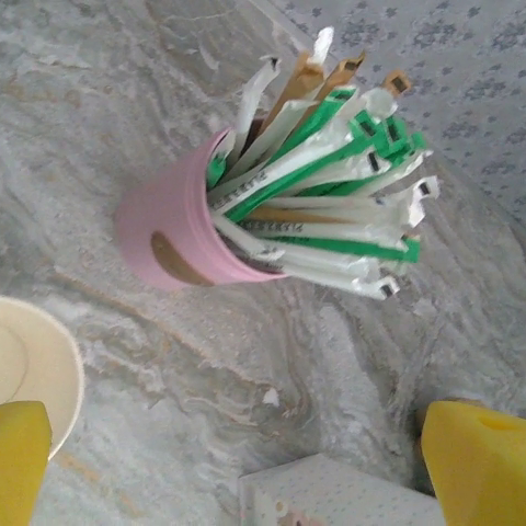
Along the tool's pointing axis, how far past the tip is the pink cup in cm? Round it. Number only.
20
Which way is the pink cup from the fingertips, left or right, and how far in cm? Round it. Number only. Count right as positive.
-4
